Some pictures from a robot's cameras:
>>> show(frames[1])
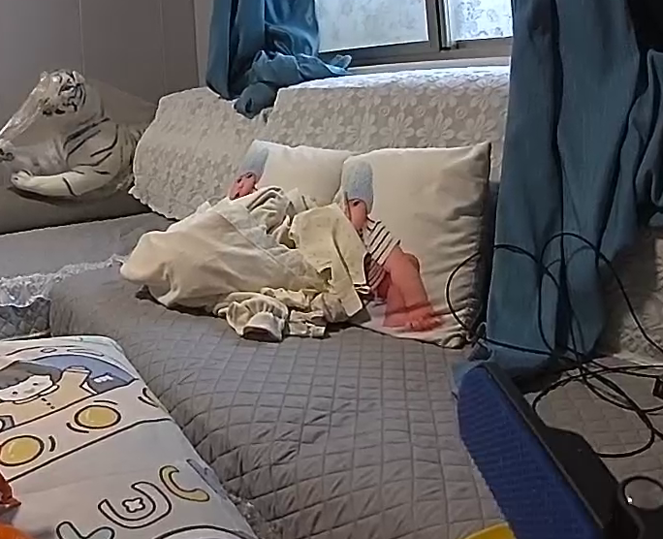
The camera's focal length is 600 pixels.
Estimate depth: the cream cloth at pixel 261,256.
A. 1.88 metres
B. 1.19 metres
B

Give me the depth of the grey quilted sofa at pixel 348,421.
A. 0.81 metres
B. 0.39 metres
A

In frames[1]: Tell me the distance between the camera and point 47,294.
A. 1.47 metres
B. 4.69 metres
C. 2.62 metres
A

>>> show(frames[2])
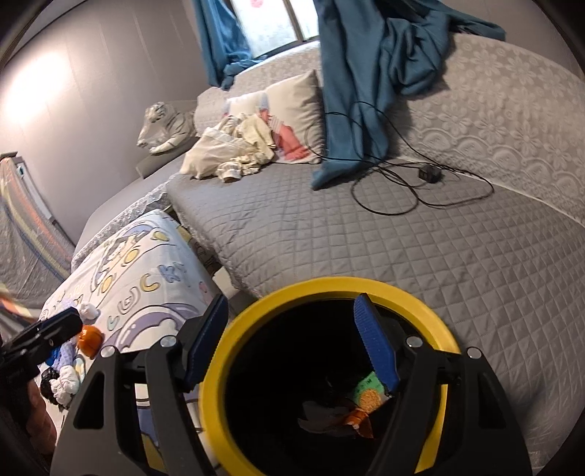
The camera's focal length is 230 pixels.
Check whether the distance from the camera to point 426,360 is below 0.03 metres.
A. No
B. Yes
A

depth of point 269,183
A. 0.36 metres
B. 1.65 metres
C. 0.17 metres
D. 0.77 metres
D

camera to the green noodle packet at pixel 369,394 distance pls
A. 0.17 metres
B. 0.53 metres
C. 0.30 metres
C

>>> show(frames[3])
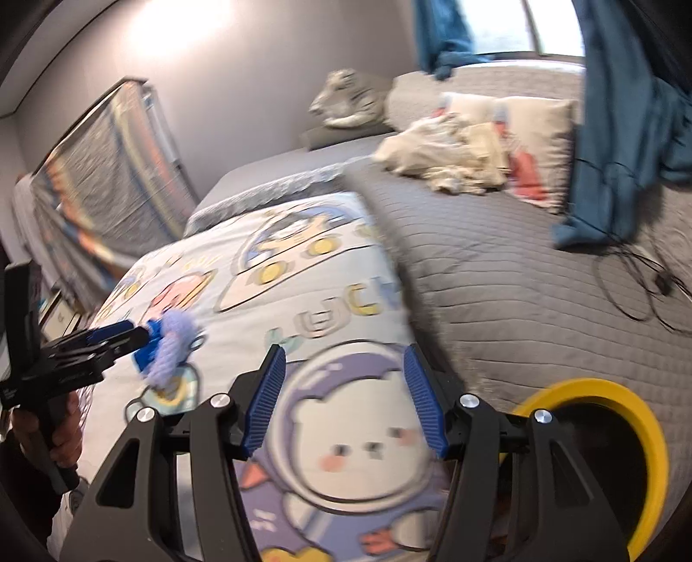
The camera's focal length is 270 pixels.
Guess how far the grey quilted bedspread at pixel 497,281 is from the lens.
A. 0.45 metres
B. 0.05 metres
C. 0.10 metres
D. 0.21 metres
A

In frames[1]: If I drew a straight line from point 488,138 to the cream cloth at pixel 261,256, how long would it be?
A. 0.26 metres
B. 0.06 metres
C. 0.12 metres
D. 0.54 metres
D

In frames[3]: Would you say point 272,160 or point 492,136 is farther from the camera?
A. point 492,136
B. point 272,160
B

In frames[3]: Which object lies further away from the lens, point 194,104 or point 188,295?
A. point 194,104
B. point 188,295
A

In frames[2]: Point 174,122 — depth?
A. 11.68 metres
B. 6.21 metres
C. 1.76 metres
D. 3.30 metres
C

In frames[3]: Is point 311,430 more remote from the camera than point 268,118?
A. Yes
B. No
B

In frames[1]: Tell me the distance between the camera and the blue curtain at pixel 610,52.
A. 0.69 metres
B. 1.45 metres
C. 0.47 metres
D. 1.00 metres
D

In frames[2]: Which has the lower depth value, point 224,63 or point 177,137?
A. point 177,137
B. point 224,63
B

